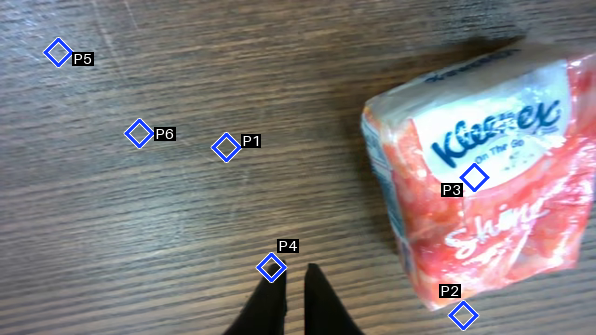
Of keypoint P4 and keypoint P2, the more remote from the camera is keypoint P2.
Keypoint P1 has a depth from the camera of 96 mm.
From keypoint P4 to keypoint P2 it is 117 mm.
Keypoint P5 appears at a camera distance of 80 mm.
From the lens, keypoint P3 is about 73 mm away.
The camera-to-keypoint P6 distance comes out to 92 mm.
